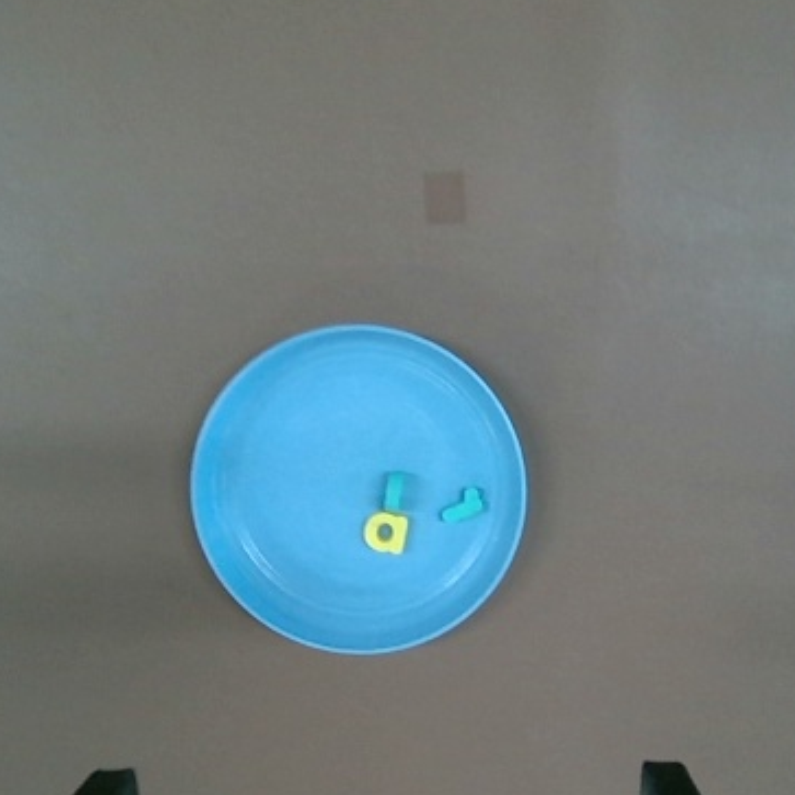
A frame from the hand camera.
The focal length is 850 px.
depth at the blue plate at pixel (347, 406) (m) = 0.51
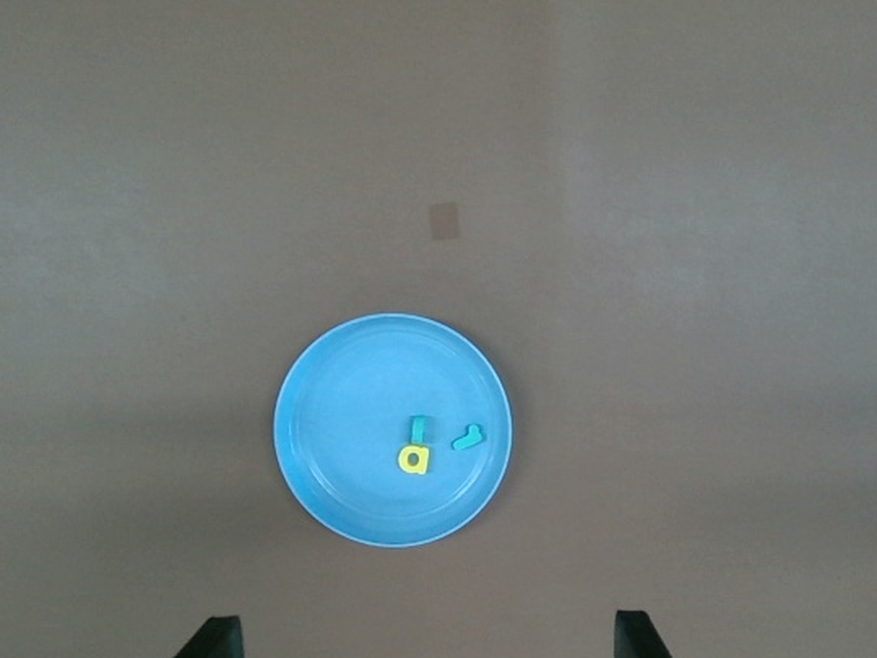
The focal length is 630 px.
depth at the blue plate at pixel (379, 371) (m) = 0.54
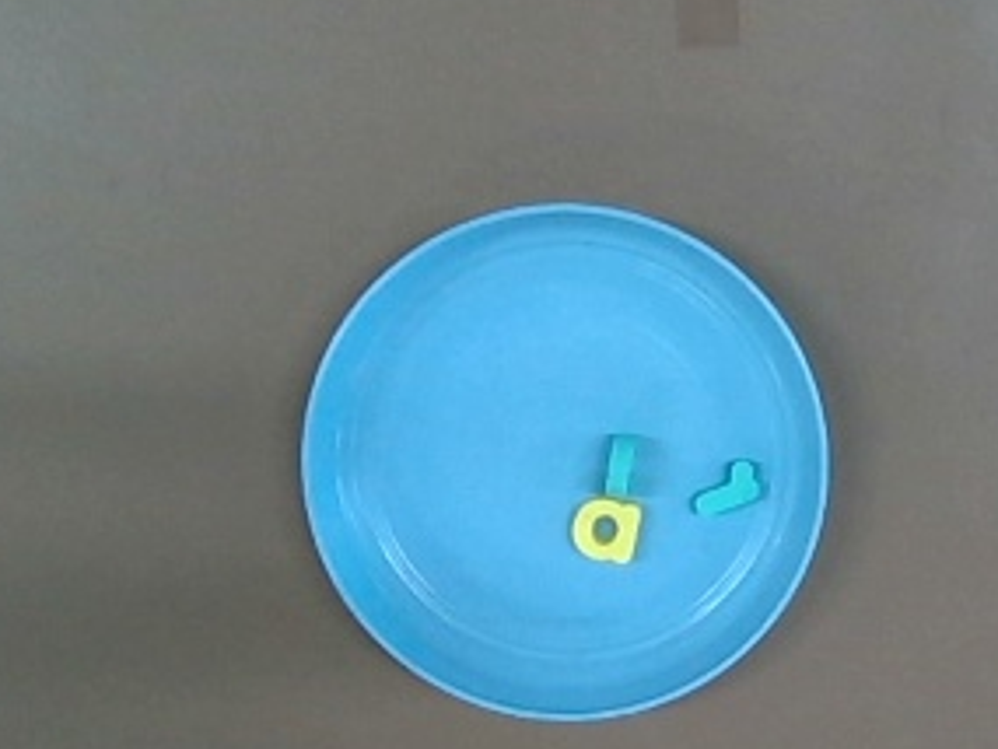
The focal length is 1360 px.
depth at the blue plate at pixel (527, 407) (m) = 0.53
